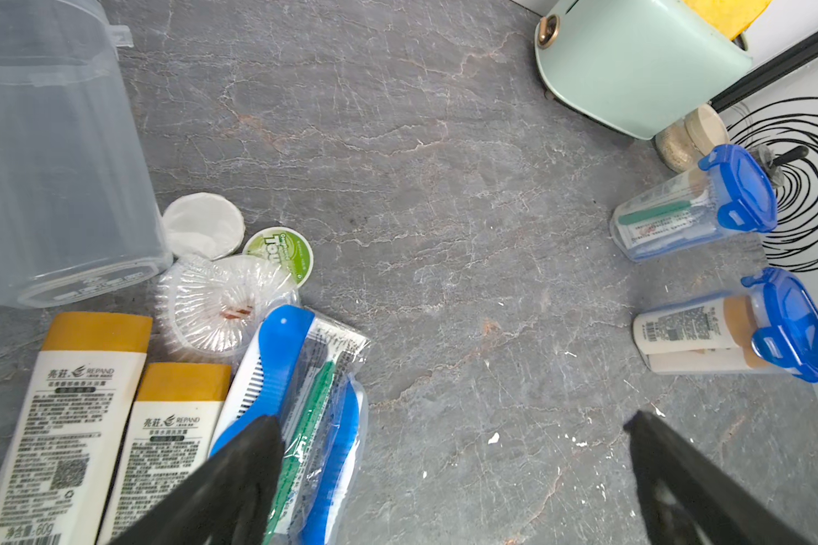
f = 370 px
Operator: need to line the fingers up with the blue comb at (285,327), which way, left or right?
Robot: Left
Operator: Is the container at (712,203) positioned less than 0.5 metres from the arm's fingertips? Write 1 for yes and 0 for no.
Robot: 1
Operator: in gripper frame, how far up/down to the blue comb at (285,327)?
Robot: Down: 7.6 centimetres
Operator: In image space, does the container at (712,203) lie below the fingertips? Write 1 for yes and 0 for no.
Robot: 0
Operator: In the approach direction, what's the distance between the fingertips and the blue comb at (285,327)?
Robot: 11.7 centimetres
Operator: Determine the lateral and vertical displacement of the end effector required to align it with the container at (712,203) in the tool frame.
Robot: Right: 25.8 centimetres, down: 6.6 centimetres
